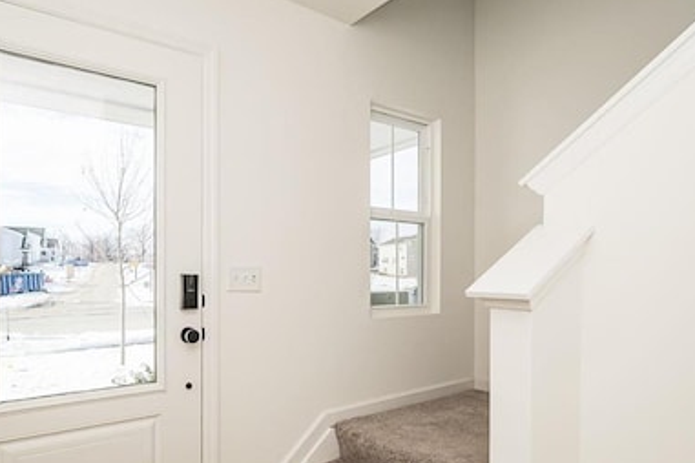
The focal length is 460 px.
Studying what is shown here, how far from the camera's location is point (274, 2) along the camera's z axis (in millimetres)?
2303

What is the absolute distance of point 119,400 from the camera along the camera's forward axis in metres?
1.71

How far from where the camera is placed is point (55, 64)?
168 cm

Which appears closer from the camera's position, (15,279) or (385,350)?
(15,279)

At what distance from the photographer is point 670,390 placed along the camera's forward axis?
135 cm

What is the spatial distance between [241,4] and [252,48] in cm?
20

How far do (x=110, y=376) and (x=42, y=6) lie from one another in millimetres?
1403

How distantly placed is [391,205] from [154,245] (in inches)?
58.9

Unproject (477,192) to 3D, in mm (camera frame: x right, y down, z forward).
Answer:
(852, -250, 3295)

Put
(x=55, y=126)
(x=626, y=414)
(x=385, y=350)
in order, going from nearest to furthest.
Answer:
(x=626, y=414) → (x=55, y=126) → (x=385, y=350)

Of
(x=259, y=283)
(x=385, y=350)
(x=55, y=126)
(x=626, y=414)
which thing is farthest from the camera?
(x=385, y=350)

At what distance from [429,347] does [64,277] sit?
2.08 metres

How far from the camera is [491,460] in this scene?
54.8 inches

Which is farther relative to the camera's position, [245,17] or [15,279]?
[245,17]

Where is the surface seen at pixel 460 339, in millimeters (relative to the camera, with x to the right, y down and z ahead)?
(718, 726, 3093)

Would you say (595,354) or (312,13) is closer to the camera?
(595,354)

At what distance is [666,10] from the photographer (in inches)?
106

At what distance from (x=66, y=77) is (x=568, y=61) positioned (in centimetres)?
273

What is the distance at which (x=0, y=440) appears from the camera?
144cm

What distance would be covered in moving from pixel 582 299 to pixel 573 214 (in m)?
0.27

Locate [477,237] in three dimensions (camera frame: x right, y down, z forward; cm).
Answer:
(85, 6, 326)

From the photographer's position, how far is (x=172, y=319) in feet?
6.13

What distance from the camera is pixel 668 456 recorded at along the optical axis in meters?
1.35
